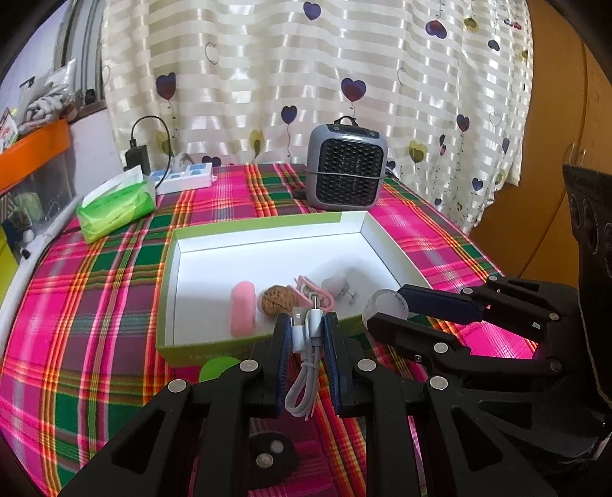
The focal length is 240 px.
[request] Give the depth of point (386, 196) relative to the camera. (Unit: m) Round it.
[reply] 0.44 m
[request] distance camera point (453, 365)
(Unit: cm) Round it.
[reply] 8 cm
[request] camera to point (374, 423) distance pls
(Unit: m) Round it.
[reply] 0.05 m
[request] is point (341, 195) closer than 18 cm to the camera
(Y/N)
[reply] N
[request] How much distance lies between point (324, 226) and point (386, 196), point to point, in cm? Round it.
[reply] 22 cm
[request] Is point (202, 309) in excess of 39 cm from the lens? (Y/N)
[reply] N
